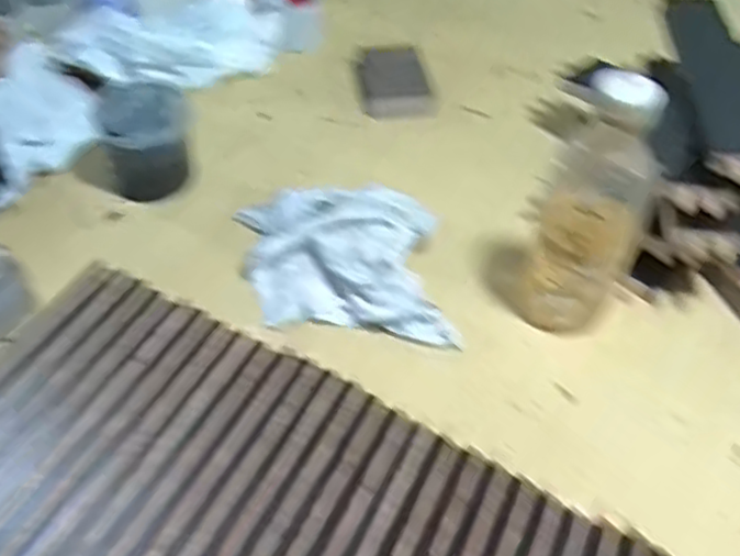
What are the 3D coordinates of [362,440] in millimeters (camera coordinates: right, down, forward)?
(-5, 104, 502)

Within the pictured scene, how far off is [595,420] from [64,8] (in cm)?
77.2

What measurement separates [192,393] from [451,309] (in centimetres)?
23.7

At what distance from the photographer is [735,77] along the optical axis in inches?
29.57

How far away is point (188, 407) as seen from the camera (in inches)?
20.10

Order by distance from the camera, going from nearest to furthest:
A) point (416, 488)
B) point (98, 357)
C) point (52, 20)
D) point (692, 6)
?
point (416, 488), point (98, 357), point (692, 6), point (52, 20)

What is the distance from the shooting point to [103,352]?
539mm

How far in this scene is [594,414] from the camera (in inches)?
23.04

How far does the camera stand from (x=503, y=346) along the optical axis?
0.63m

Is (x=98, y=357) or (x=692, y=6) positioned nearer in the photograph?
(x=98, y=357)

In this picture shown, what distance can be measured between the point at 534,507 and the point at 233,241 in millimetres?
342

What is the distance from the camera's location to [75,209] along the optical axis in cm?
69.4

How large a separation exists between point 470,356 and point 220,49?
439mm

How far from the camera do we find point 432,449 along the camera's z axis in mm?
499

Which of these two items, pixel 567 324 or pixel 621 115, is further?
pixel 567 324

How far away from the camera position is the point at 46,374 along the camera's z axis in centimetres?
52.3

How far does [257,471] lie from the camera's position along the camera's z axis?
484 mm

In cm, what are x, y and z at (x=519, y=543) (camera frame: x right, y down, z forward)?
(8.8, 15.6, 45.9)

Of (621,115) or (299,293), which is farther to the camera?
(299,293)

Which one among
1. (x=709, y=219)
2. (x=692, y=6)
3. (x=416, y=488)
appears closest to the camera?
(x=416, y=488)

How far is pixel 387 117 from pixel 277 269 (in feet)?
0.88

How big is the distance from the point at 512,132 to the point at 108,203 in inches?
16.12

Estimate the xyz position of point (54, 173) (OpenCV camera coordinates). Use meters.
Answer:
(-0.305, -0.101, 0.755)
